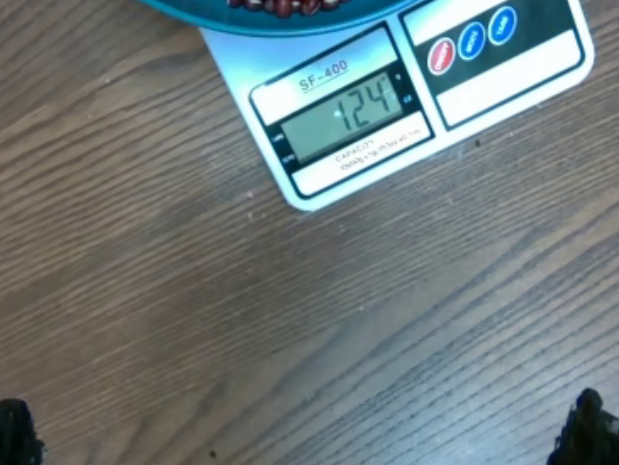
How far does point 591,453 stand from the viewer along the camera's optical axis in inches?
3.49

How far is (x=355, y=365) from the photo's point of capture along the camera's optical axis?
11.37 inches

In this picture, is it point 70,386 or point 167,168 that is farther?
point 70,386

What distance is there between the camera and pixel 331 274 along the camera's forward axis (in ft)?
0.92

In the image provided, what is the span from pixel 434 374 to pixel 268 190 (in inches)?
5.07

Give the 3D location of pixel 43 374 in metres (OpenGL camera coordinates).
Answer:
(-0.144, -0.077, -0.295)

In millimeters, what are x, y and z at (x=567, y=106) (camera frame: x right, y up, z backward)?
(123, 60, -263)

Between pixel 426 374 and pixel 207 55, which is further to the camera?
pixel 426 374

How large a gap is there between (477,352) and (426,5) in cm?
17.1

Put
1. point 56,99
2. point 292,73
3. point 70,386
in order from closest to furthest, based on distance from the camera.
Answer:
1. point 292,73
2. point 56,99
3. point 70,386

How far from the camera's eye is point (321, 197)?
25.9 cm

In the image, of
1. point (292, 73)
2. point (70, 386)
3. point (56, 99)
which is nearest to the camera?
point (292, 73)

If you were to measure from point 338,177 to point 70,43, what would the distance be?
14.5 cm

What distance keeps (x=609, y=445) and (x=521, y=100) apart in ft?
0.64

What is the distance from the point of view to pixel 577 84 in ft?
0.81

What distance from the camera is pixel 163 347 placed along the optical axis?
0.29m

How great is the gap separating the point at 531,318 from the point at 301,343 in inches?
4.70

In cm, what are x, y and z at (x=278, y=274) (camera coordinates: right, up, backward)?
(-1.6, -2.1, -28.2)

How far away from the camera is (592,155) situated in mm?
267

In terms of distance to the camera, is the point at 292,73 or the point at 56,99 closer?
the point at 292,73

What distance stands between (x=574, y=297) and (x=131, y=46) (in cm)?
25.3

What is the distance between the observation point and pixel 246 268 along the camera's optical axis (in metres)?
0.28

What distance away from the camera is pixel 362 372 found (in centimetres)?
28.9
